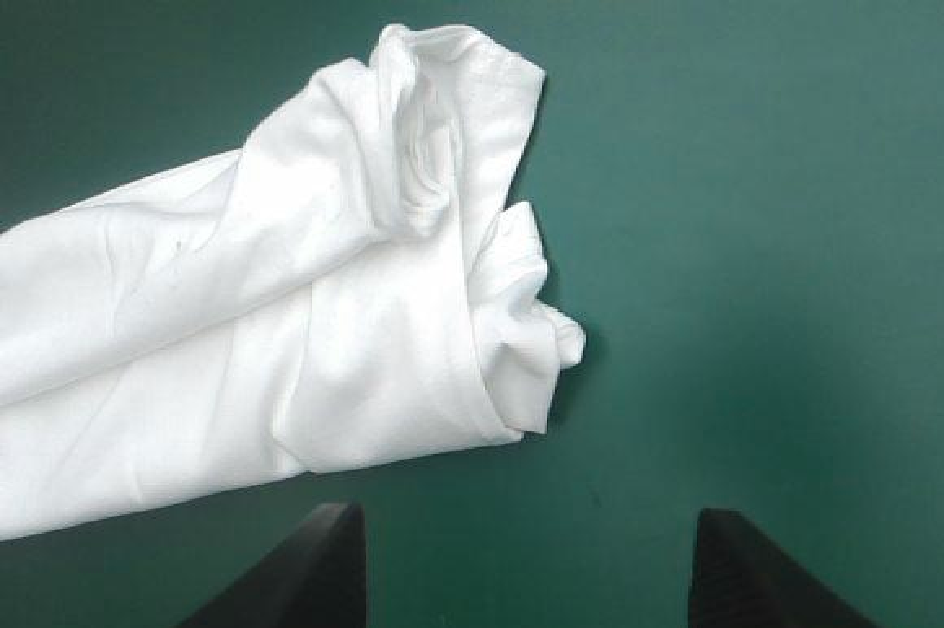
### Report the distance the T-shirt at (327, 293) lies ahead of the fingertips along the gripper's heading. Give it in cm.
Close to 16.4 cm.

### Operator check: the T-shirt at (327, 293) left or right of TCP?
Should be left.

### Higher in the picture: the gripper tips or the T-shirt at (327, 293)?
In the picture, the T-shirt at (327, 293) appears higher than the gripper tips.

